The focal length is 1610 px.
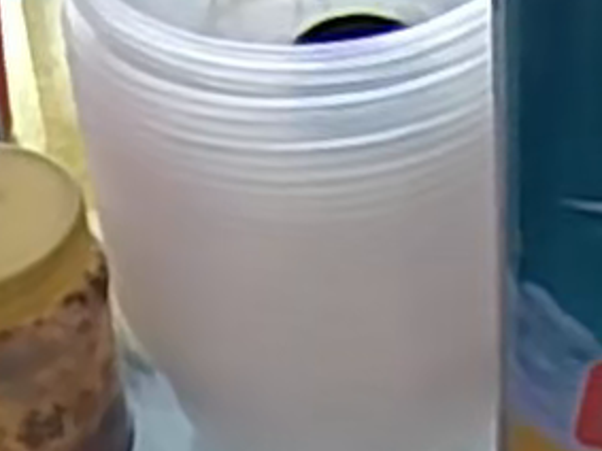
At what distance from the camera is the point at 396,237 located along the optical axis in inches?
15.94

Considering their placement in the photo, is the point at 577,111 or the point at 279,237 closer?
the point at 577,111

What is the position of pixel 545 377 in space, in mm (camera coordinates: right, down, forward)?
(54, 34, 363)

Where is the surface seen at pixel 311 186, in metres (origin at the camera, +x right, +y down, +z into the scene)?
(0.003, -0.010, 0.402)

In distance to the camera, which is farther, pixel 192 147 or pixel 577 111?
pixel 192 147

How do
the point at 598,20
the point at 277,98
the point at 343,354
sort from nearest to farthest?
the point at 598,20, the point at 277,98, the point at 343,354

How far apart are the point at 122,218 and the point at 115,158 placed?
2.0 cm

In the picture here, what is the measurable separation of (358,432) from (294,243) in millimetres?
69

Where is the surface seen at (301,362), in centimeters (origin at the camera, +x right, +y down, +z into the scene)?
(0.0, 3.7, 43.9)

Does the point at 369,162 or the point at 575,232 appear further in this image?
the point at 369,162

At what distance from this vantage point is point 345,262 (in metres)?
0.414

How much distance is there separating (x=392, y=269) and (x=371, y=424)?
58 mm

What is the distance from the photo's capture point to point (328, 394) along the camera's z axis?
1.460 feet

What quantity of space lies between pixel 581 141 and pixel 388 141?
7.6cm

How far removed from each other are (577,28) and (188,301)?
6.24 inches

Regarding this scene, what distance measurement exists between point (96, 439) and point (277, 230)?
85 mm

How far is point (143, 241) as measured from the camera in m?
0.426

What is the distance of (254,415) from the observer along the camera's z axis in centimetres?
46.4

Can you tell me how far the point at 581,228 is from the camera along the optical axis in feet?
1.098

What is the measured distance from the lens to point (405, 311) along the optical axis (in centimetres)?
41.8

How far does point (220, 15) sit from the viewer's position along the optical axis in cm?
46.5

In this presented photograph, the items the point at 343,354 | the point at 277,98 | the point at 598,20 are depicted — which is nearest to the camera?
the point at 598,20

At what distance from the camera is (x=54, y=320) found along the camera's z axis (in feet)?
1.369
